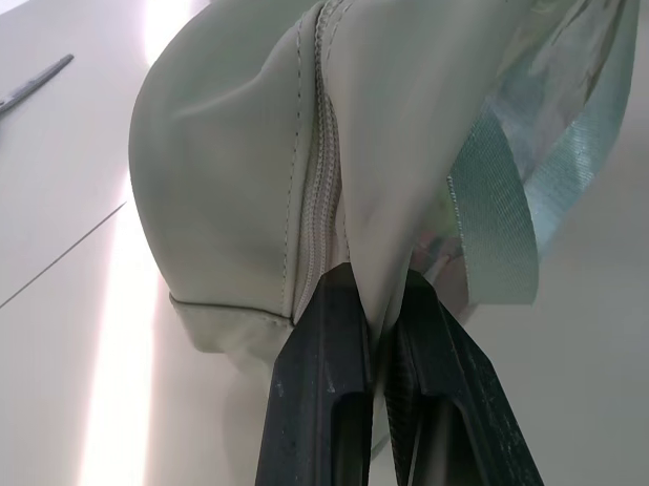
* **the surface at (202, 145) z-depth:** 103 millimetres
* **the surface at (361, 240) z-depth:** 74 millimetres
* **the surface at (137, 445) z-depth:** 186 millimetres
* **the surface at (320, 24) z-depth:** 85 millimetres
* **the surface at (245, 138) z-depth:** 99 millimetres
